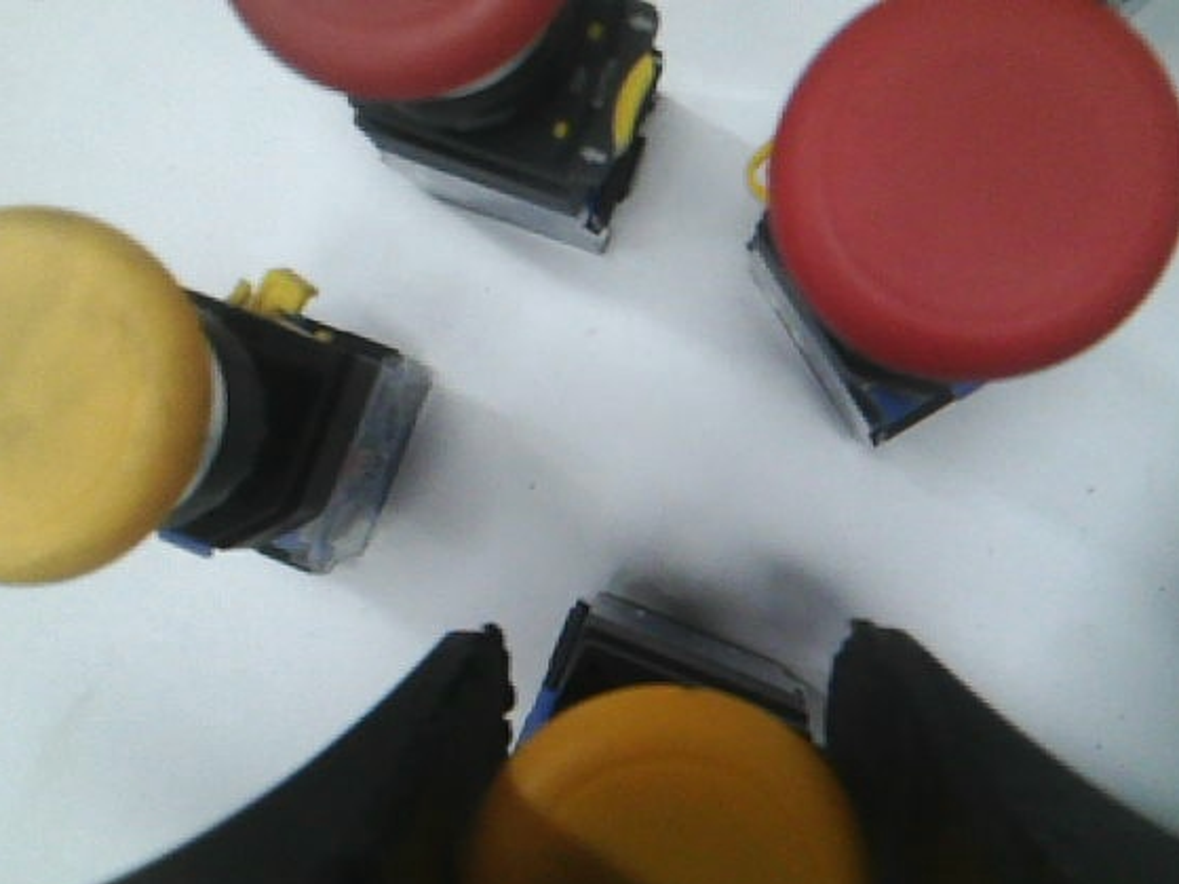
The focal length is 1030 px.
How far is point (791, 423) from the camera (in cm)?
17.0
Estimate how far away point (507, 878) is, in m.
0.092
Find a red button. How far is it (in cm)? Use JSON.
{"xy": [979, 169], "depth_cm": 9.5}
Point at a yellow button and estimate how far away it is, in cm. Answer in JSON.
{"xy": [104, 380], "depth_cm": 10.0}
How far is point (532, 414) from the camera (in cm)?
17.3
